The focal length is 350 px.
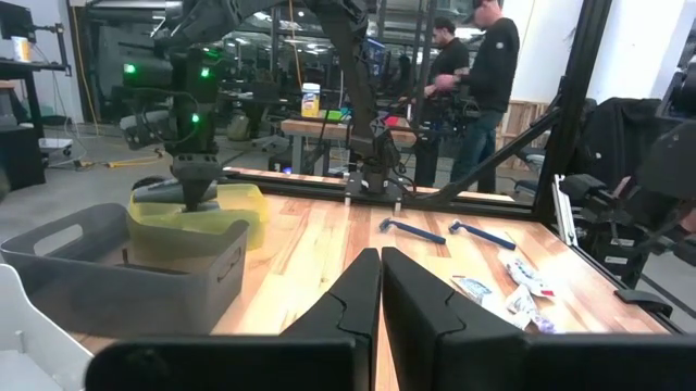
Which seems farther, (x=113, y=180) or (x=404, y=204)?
(x=113, y=180)

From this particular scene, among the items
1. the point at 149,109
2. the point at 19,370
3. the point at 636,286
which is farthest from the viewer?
the point at 636,286

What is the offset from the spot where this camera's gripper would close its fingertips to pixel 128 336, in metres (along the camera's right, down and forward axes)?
(-0.220, 0.111, 0.221)

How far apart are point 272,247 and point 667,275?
10.015 feet

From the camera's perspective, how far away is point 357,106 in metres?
0.680

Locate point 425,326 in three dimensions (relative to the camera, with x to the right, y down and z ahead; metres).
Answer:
(0.014, 0.023, 0.064)

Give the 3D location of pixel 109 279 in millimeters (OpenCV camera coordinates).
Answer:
(-212, 71, 307)

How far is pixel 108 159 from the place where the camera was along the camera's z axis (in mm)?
3658

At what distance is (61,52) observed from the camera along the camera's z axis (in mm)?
3592

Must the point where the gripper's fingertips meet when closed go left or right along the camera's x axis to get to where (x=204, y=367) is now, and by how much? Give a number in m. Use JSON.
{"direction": "left", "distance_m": 0.025}

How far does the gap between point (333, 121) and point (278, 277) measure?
5.509 feet

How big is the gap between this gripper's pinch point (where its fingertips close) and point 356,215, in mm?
590

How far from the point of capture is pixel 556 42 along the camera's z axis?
3.472 metres

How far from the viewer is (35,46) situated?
3.461 metres

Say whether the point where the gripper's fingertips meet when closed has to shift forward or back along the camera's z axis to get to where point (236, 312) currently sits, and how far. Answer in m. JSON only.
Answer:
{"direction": "forward", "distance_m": 0.280}

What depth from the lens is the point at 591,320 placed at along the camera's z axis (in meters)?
0.426

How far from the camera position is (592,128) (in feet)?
5.505

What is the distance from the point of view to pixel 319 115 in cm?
220.7

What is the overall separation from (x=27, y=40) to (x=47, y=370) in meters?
4.557

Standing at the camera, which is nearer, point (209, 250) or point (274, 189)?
point (209, 250)

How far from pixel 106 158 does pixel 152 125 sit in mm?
3998

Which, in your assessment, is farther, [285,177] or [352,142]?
[285,177]

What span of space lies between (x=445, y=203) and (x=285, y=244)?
37.8cm

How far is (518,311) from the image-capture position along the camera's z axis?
406 millimetres

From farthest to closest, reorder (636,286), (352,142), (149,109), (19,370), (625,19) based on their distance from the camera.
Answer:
(625,19), (636,286), (352,142), (149,109), (19,370)

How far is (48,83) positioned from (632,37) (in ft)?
19.265

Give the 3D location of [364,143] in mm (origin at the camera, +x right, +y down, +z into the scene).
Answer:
(29, -112, 710)
